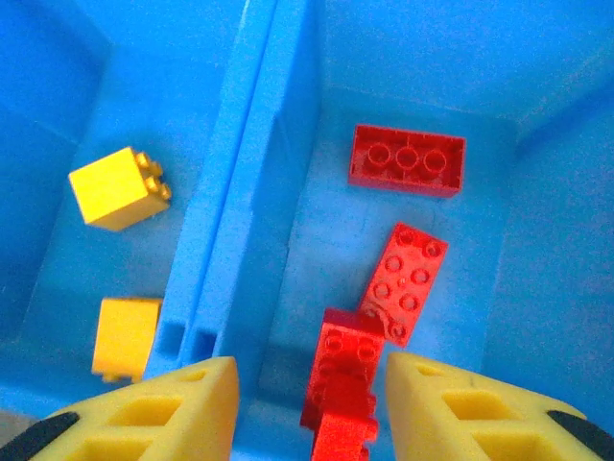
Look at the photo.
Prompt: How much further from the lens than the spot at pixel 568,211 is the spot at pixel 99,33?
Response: 0.066 m

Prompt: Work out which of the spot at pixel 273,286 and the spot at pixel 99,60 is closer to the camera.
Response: the spot at pixel 273,286

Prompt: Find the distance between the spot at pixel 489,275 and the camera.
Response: 0.226 m

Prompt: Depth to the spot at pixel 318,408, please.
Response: 0.189 m

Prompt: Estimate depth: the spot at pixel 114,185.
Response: 0.211 m

